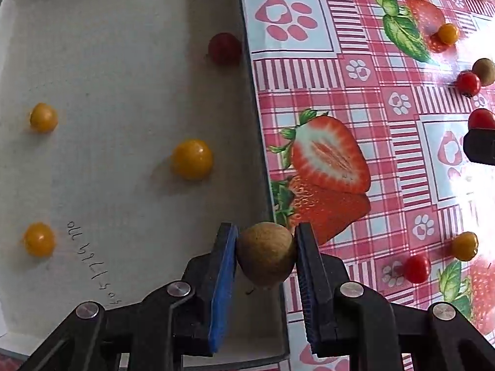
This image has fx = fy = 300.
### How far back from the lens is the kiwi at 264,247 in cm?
11.0 centimetres

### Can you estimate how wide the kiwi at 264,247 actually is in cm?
2.3 centimetres

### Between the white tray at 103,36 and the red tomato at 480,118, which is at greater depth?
the white tray

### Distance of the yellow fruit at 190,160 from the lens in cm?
16.5 centimetres

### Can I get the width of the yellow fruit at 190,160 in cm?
2.4 centimetres

